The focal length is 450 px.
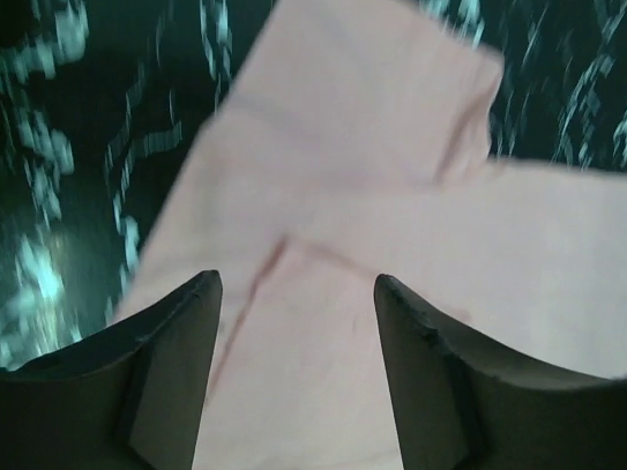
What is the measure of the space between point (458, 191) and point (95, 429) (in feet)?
1.079

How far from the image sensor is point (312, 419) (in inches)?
12.73

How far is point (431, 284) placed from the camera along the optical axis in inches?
13.72

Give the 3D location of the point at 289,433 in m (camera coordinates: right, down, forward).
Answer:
(-0.017, 0.140, 0.317)

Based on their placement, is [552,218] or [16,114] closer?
[16,114]

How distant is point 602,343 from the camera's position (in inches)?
16.38

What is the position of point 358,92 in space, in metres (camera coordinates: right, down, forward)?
(0.032, -0.100, 0.317)

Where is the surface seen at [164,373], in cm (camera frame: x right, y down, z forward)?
(-3.0, 2.8, 9.1)

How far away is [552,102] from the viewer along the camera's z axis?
375 mm

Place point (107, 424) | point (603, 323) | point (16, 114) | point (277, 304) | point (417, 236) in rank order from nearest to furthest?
point (107, 424), point (16, 114), point (277, 304), point (417, 236), point (603, 323)

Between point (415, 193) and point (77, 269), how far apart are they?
0.235 metres

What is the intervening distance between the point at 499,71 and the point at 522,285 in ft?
0.578

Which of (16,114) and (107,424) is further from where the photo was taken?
(16,114)

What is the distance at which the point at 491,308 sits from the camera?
370 mm

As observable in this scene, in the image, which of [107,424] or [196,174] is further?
[196,174]

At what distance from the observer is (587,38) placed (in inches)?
15.03

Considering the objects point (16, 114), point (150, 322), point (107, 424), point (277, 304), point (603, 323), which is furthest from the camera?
point (603, 323)

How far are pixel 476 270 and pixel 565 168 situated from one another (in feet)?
0.403

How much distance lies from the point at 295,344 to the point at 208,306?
0.635ft

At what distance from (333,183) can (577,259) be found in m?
0.241

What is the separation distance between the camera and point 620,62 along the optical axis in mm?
396

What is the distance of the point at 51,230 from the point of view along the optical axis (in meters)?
0.261

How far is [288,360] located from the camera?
31.4 centimetres
